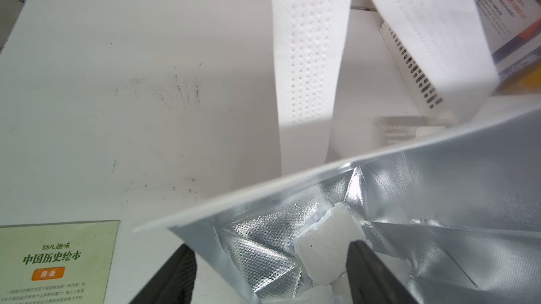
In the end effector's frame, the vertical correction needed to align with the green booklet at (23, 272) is 7 inches down.
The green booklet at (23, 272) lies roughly 13 inches from the fingertips.
